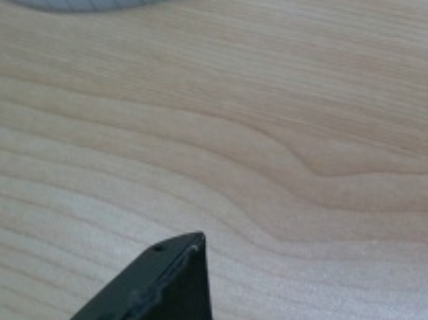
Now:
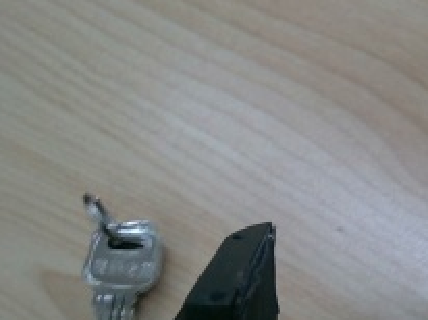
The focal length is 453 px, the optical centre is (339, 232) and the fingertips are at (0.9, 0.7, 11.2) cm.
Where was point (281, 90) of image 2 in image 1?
[107, 168]
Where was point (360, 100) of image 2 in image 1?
[198, 162]
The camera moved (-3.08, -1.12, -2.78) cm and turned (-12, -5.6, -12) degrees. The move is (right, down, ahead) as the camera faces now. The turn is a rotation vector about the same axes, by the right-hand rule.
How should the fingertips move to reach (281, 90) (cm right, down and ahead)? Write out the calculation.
In image 1: (107, 168)
Lens distortion: small
With the camera's turn undone = (107, 168) rotated by (12, 5.6, 12) degrees = (176, 28)
Parallax in x = 176 − 281 = -105 px
Pixels from centre = 176 − 339 = -163 px
Depth = (focal length × move right − pixels from centre × move ahead) / parallax = (453 × (-3.08) − (-163) × (-2.78)) / (-105) = (-1395.24 − 453.14) / (-105) = -1848.38 / (-105) = 17.6 cm
Right of the camera = (x − centre x) × depth / focal length = (281 − 339) × 17.6 / 453 = -2.3 cm
Down from the camera = (y − centre y) × depth / focal length = (90 − 232) × 17.6 / 453 = -5.5 cm
Offset = (right, down, depth) − fingertips = (-2.3, -5.5, 17.6) − (0.9, 0.7, 11.2) = (-3.2, -6.2, 6.4) cm
Between the fingers? no
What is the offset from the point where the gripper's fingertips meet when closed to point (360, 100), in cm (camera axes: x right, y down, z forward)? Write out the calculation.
In image 1: (198, 162)
Lens distortion: small
With the camera's turn undone = (198, 162) rotated by (12, 5.6, 12) degrees = (266, 39)
Parallax in x = 266 − 360 = -94 px
Pixels from centre = 266 − 339 = -73 px
Depth = (focal length × move right − pixels from centre × move ahead) / parallax = (453 × (-3.08) − (-73) × (-2.78)) / (-94) = (-1395.24 − 202.94) / (-94) = -1598.18 / (-94) = 17.0 cm
Right of the camera = (x − centre x) × depth / focal length = (360 − 339) × 17.0 / 453 = 0.8 cm
Down from the camera = (y − centre y) × depth / focal length = (100 − 232) × 17.0 / 453 = -5.0 cm
Offset = (right, down, depth) − fingertips = (0.8, -5.0, 17.0) − (0.9, 0.7, 11.2) = (-0.1, -5.7, 5.8) cm
Between the fingers? no
